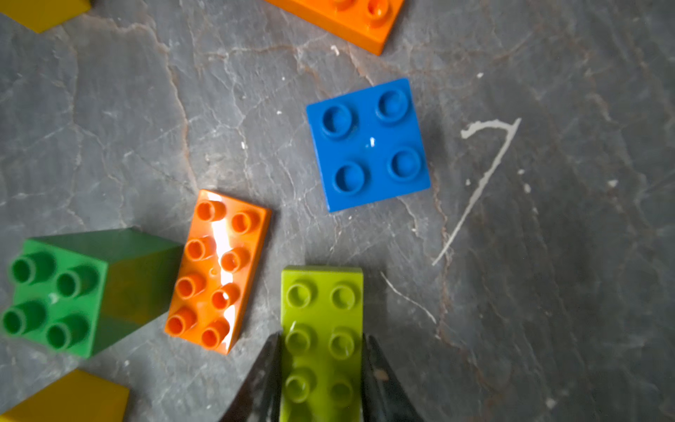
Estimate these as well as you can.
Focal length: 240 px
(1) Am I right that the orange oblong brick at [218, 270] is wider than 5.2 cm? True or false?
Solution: False
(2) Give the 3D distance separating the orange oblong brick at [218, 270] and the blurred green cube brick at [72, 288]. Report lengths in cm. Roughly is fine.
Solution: ~5 cm
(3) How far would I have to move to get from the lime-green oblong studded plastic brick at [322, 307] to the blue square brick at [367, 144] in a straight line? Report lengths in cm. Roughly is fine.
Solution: ~5 cm
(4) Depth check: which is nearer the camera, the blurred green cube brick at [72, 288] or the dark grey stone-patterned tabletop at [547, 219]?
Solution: The blurred green cube brick
